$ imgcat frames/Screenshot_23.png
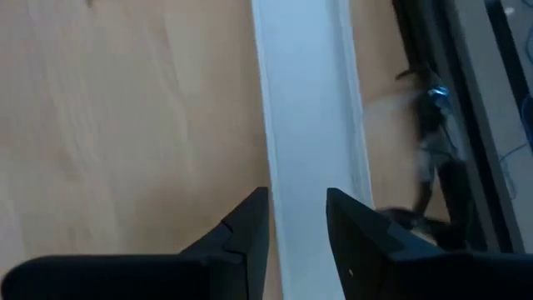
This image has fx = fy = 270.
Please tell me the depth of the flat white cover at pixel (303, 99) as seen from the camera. Approximately 0.151 m.
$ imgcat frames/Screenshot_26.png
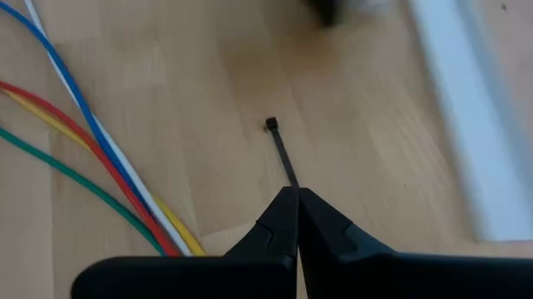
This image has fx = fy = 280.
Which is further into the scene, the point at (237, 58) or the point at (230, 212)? I'd go with the point at (237, 58).
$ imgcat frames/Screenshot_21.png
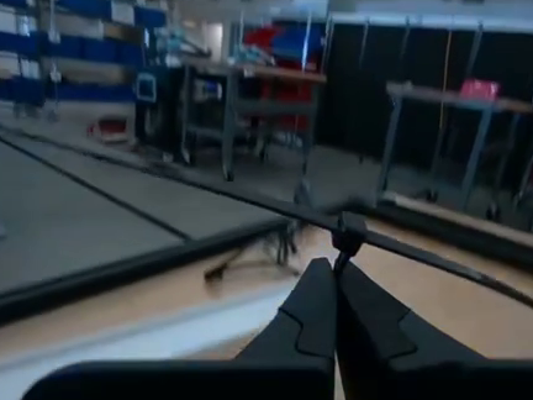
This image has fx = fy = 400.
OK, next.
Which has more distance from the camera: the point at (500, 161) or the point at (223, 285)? The point at (500, 161) is the farther one.
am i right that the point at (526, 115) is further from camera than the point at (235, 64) Nope
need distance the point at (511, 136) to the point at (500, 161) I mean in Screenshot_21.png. Estimated: 0.213 m.
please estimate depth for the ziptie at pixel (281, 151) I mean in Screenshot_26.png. Approximately 0.201 m.
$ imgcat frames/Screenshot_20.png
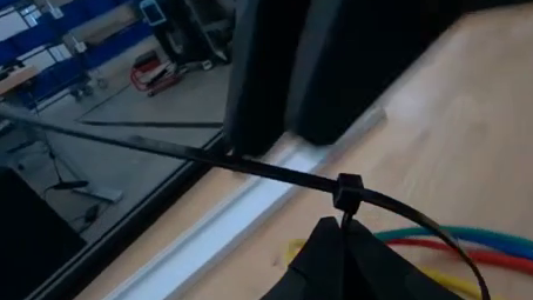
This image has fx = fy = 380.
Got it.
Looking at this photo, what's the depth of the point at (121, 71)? Estimated at 4.908 m.
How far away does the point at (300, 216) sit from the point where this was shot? 0.284 m or so.
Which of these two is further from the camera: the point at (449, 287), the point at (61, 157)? The point at (61, 157) lies farther out.
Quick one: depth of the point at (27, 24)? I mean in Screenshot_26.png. Depth: 0.230 m.
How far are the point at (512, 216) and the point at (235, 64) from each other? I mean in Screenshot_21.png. Straight line: 2.617 m.
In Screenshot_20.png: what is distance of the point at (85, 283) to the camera The camera is 0.333 m from the point at (85, 283).
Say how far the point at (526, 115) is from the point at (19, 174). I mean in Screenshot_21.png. I'd say 3.633 m.
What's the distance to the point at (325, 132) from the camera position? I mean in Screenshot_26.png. The camera is 0.209 m from the point at (325, 132).
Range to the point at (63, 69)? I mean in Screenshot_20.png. Its depth is about 4.928 m.
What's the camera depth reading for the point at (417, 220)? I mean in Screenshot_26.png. It's 0.188 m away.
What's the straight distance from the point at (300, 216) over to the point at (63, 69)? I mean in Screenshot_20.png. About 5.345 m apart.
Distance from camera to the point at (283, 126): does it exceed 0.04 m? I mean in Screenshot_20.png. Yep
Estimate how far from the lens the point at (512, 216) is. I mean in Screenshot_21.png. Around 2.930 m.
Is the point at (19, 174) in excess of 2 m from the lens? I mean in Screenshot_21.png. Yep
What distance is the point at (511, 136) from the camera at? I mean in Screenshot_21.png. I'd say 3.048 m.
